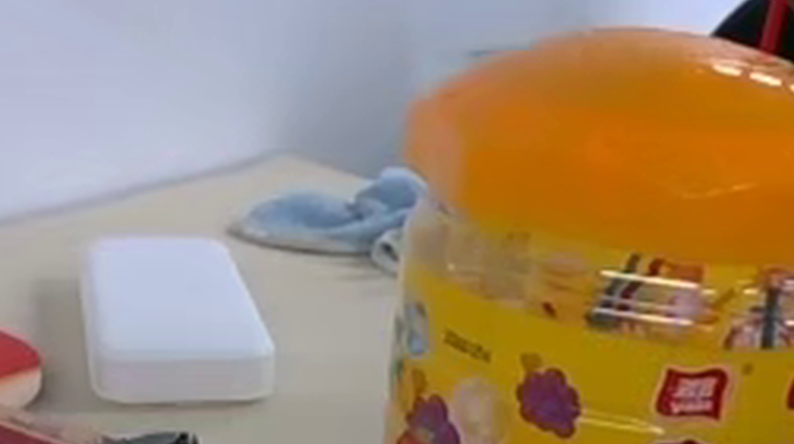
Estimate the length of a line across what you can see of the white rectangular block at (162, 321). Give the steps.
True span ~ 8.1 cm
Edges: (83, 321), (263, 321)
Span in the image = 263 - 83 = 180 px
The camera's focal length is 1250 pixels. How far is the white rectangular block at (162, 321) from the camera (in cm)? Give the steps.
Depth = focal length * true span / span in the image = 1250 * 8.1 / 180 = 56.2 cm
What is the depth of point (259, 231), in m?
0.793
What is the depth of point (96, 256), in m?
0.640
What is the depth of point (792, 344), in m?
0.302
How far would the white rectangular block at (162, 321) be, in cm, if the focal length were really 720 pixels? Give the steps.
Depth = focal length * true span / span in the image = 720 * 8.1 / 180 = 32.4 cm
